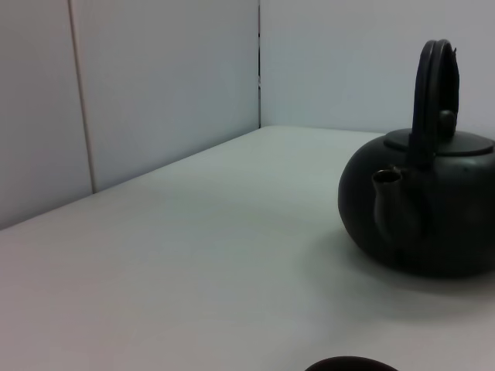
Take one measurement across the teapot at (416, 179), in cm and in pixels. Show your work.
Physical size ≈ 13.1 cm
Endpoints: (416, 76), (416, 273)
Apparent size = 273 - 76 = 197 px
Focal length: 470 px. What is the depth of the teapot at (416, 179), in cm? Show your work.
Depth = focal length · physical size / apparent size = 470 · 13.1 / 197 = 31.3 cm
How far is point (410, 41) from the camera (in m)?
0.71
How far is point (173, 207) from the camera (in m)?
0.47
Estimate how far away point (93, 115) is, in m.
0.51
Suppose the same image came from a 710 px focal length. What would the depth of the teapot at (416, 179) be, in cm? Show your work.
Depth = focal length · physical size / apparent size = 710 · 13.1 / 197 = 47.2 cm
